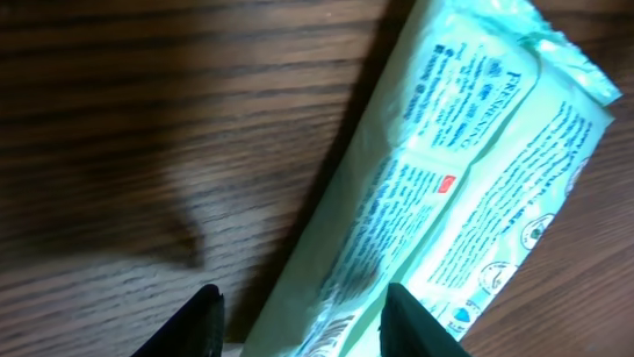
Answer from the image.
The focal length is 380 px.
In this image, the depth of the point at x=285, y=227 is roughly 108 millimeters.
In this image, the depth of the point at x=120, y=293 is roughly 95 millimeters.
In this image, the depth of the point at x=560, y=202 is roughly 111 millimeters.
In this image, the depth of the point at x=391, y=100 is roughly 85 millimeters.
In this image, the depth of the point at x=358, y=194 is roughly 92 millimeters.
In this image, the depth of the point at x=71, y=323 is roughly 93 millimeters.
